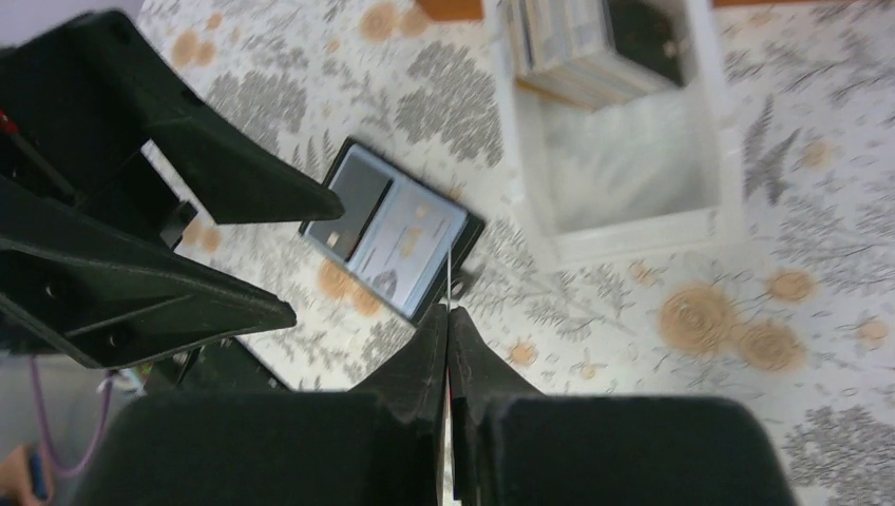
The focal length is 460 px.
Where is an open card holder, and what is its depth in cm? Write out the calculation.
Pixel: (394, 228)
Endpoints: (356, 278), (419, 179)
Size in pixels = √((419 − 356)² + (278 − 179)²) = 117 px
True size ≈ 10.1 cm
Depth = focal length × true size / size in pixels = 460 × 10.1 / 117 = 39.7 cm
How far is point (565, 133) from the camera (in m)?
0.337
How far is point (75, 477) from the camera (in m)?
0.540
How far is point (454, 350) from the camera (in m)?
0.102
